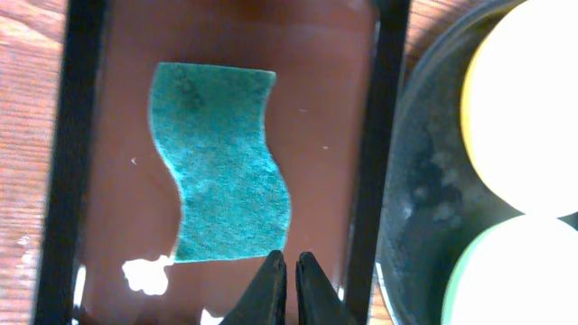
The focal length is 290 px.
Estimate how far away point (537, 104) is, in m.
0.255
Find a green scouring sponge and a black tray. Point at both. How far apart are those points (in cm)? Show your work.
Green scouring sponge: pixel (208, 103), depth ≈ 19.1 cm
Black tray: pixel (442, 208), depth ≈ 24.5 cm
Gap in the image plane ≈ 19.7 cm
Depth gap = 24.5 − 19.1 = 5.4 cm
Straight-line distance = √(gap in the image plane² + depth gap²) = √(19.7² + 5.4²) = 20.4 cm
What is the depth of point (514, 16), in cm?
23.4
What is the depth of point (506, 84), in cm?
24.4
